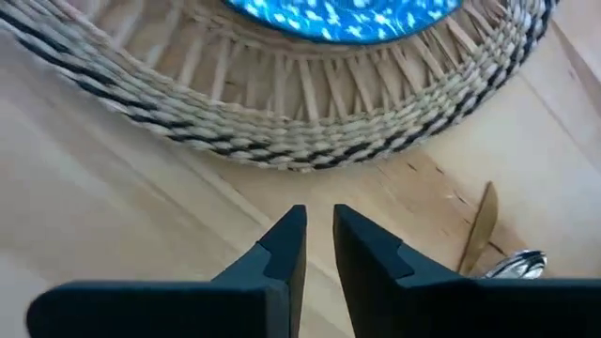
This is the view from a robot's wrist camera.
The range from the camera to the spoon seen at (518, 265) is 21.3 cm.
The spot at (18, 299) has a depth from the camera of 15.0 cm.
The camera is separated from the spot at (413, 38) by 18.9 cm.
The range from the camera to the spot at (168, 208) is 16.4 cm.
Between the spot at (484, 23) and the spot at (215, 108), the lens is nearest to the spot at (215, 108).
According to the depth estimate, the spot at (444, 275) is 5.9 cm from the camera.
